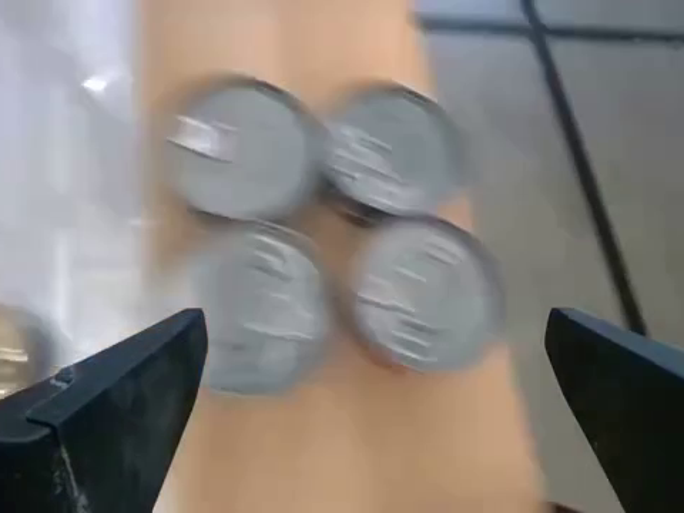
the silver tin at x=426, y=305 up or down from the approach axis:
Down.
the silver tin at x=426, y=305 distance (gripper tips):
14 cm.
